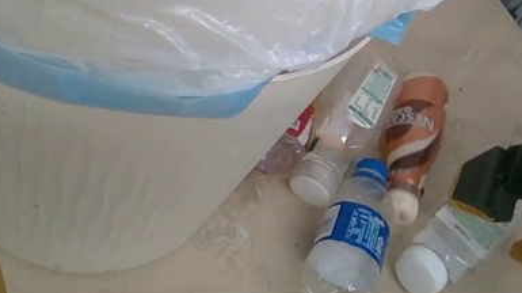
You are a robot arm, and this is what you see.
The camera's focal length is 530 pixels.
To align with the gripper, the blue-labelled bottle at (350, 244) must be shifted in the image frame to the left.
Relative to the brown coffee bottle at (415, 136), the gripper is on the left.
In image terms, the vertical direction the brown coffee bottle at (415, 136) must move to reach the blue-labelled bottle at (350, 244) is down.
